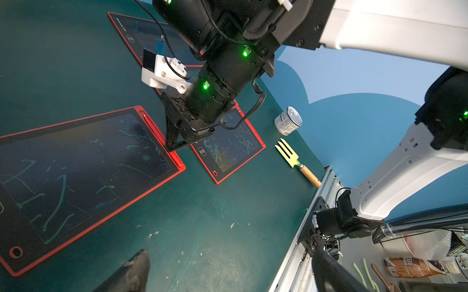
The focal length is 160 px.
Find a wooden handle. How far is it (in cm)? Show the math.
Pixel: (307, 173)
Edge pixels: (300, 165), (319, 186)
Span in pixels = √((319 − 300)² + (186 − 165)²) = 28 px
True span ≈ 9.2 cm
Distance from the camera = focal length × true span / span in pixels = 160 × 9.2 / 28 = 52.6 cm
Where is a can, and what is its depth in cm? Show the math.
Pixel: (288, 121)
Edge pixels: (276, 129), (298, 113)
Span in pixels = √((298 − 276)² + (129 − 113)²) = 27 px
True span ≈ 8.9 cm
Distance from the camera = focal length × true span / span in pixels = 160 × 8.9 / 27 = 52.7 cm
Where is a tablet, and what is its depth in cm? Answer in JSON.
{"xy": [226, 149], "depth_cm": 38.3}
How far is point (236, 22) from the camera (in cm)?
15.1
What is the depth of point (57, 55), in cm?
26.1
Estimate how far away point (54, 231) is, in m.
0.18
